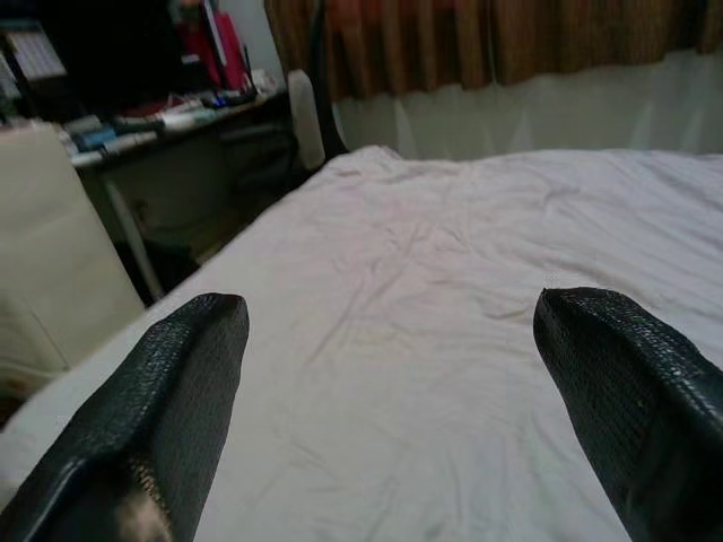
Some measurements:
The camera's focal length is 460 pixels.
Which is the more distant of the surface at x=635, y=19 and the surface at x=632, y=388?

surface at x=635, y=19

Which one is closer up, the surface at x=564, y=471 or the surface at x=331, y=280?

surface at x=564, y=471

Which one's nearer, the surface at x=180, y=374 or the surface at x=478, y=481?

surface at x=180, y=374

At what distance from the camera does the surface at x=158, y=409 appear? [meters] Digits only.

0.062

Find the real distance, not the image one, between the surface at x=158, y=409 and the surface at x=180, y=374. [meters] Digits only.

0.007

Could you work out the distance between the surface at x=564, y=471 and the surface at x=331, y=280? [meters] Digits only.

0.441

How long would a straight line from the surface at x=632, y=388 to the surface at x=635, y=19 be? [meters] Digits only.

1.658

